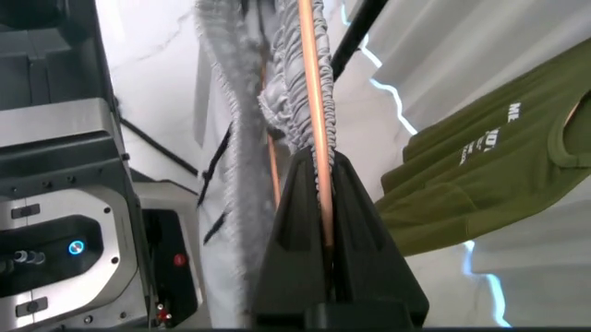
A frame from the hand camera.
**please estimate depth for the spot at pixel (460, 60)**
114.3 centimetres

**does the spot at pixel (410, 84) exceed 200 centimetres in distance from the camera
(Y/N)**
N

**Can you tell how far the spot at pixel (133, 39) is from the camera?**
122.4 centimetres

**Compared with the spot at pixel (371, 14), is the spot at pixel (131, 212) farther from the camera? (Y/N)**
N

